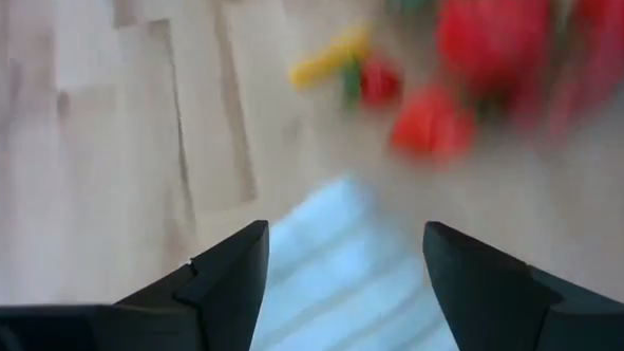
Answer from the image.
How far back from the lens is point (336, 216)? 0.19 m
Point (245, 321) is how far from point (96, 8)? 0.29 m
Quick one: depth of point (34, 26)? 0.26 m
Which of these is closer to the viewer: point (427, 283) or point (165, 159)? point (427, 283)
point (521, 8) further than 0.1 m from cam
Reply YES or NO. YES
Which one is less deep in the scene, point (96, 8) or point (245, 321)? point (245, 321)
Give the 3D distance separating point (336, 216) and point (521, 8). 0.17 m
